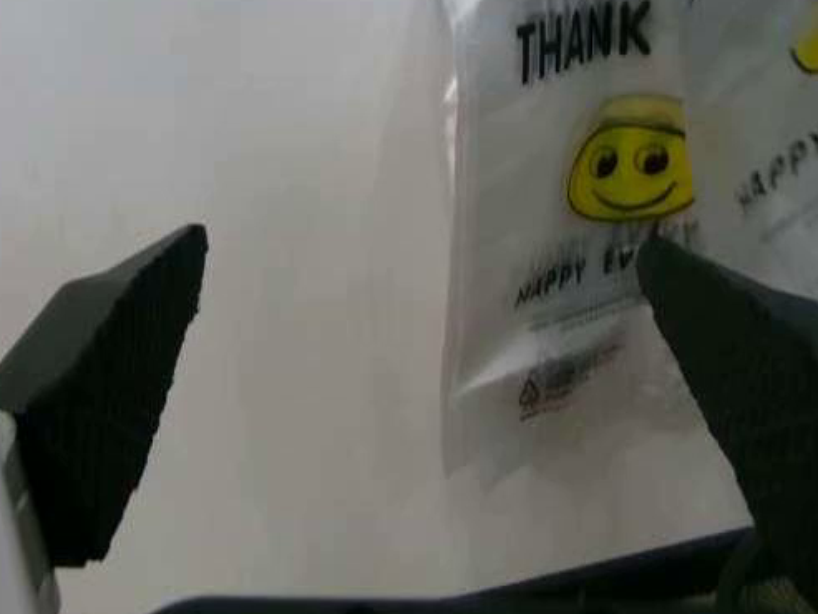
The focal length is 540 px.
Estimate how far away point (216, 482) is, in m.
0.484
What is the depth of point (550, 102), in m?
0.387
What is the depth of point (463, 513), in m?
0.516
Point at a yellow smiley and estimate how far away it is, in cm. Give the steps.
Position in the image: (629, 175)
Edges: (572, 165), (686, 151)
Span in the image = sqrt((686 - 572)^2 + (165 - 151)^2) = 115 px
Actual span ≈ 8.6 cm
Distance from the camera = focal length * actual span / span in the image = 540 * 8.6 / 115 = 40.4 cm
